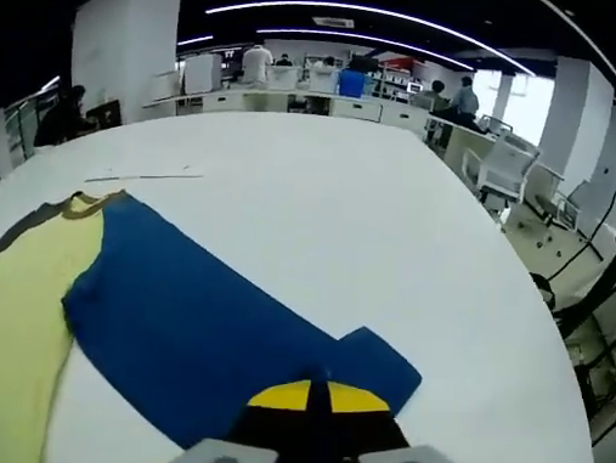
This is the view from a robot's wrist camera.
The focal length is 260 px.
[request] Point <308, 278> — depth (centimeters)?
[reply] ~20.1 cm
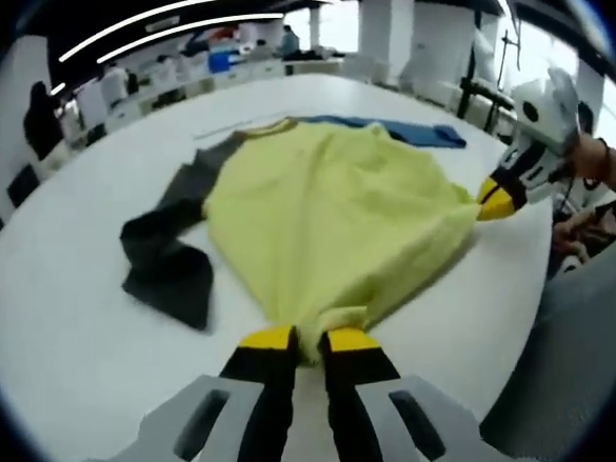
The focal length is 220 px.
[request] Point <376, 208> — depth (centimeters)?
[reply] ~21.9 cm
